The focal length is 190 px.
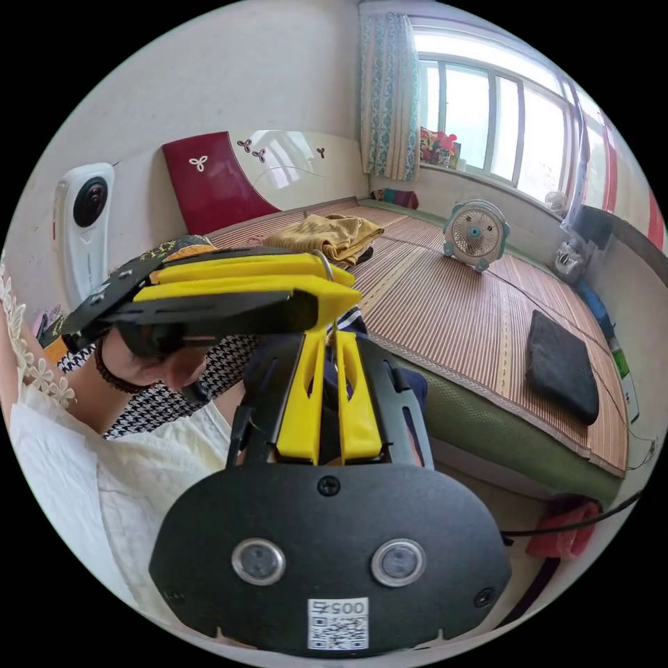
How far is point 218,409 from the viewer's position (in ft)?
1.069

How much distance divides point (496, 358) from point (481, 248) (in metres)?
0.613

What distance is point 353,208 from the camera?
1.501 m

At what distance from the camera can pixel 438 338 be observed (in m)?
0.499

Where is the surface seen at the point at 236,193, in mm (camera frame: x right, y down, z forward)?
(-526, -771, 790)

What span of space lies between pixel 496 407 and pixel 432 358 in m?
0.208

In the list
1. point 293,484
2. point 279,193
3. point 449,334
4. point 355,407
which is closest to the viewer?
point 293,484

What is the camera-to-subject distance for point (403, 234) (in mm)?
1078

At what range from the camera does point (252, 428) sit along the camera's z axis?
0.211 feet

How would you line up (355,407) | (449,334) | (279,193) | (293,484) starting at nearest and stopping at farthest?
(293,484), (355,407), (449,334), (279,193)

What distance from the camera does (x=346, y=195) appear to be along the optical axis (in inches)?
59.49

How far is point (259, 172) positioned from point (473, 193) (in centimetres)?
182.1

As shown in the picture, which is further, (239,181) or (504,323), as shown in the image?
(239,181)

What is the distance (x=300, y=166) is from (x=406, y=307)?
4.120 feet

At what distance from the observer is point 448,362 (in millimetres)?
444

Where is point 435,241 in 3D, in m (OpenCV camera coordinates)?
(0.613, -0.589, 1.012)

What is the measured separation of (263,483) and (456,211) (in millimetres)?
1134

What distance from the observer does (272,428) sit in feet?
0.210

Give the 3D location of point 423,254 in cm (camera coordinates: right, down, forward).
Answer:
(43.2, -41.0, 85.1)

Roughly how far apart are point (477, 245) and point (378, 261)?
0.526 m

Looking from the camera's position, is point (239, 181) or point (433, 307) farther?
point (239, 181)

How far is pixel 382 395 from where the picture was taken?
0.077m
